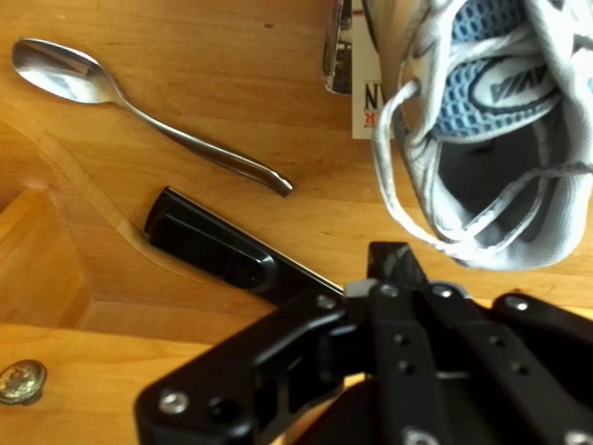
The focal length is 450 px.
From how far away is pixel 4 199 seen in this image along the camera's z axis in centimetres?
38.6

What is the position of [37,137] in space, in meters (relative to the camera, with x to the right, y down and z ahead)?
(-0.196, -0.064, 0.348)

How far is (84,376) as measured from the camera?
0.735ft

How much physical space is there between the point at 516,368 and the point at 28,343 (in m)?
0.238

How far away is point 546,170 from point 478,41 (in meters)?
0.061

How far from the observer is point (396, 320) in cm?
10.6

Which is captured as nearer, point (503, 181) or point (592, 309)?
point (503, 181)

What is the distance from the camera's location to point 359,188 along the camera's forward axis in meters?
0.357

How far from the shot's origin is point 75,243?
1.348 feet

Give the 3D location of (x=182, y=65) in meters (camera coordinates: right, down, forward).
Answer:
(-0.077, -0.106, 0.309)

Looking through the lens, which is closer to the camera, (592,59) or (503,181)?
(592,59)

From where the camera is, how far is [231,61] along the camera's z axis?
303 millimetres

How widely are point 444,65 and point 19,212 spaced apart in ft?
1.109

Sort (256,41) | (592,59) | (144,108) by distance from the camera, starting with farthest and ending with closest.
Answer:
(144,108) → (256,41) → (592,59)

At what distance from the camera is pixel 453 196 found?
19.6 centimetres

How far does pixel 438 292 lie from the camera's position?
0.414ft

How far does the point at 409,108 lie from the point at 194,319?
354 millimetres

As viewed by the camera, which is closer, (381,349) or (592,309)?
(381,349)

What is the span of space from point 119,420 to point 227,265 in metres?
0.308

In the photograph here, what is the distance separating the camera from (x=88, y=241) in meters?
0.408

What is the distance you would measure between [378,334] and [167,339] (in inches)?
14.76

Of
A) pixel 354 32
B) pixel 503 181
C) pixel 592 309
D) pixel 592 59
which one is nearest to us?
pixel 592 59

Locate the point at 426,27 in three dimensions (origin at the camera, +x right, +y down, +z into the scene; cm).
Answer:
(3.9, -5.8, 13.4)
